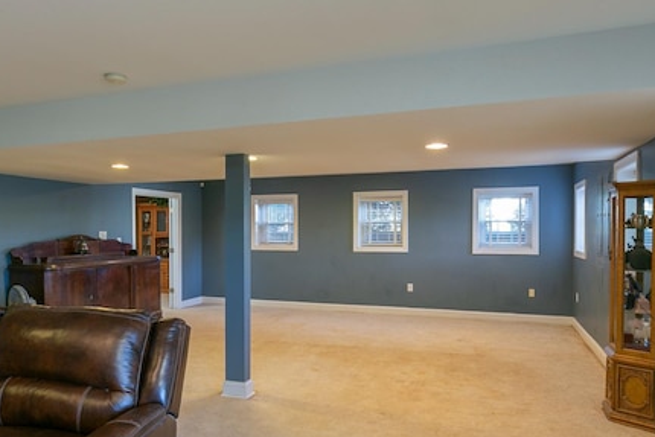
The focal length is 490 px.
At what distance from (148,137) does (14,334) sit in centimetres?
163

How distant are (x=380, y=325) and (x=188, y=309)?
3.17 m

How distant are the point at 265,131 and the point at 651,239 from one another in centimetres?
291

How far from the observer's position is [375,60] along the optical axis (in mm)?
2858

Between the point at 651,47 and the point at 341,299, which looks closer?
the point at 651,47

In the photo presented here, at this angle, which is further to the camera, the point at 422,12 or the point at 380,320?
the point at 380,320

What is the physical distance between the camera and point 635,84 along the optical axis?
2.51 metres

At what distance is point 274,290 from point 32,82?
5583mm

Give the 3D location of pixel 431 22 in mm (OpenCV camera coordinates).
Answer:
(471, -904, 2359)

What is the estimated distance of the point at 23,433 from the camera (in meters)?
1.97

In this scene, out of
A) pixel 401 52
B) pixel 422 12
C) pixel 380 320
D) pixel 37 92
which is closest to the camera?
pixel 422 12

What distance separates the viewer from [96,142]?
3.48 meters

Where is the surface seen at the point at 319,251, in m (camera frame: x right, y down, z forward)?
(-0.16, 0.55, 7.90)

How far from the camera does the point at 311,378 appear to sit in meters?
4.33

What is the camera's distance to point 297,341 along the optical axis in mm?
5706

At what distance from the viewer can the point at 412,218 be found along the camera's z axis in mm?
7502

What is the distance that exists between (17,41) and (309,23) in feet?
4.89

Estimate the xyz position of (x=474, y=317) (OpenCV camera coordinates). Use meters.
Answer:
(2.07, 1.43, 7.17)

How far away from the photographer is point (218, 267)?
334 inches

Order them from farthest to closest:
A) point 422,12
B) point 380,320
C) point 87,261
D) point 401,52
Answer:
point 380,320, point 87,261, point 401,52, point 422,12

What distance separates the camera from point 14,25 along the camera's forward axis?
7.14ft

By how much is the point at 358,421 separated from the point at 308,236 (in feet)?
15.5

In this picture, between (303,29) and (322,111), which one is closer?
(303,29)
